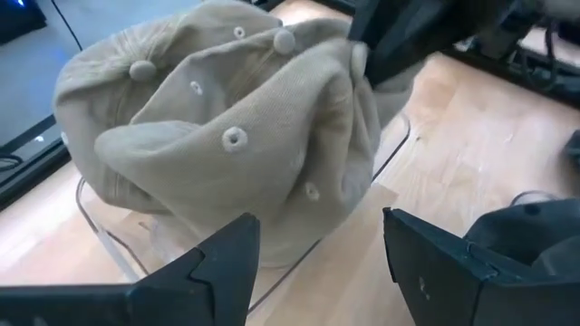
If a plan requires the tan hat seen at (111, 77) to be right of the gripper in the camera view, is that requirement met?
no
Would the tan hat be in the half of this photo touching the neighbouring image if the neighbour went on the left?
yes
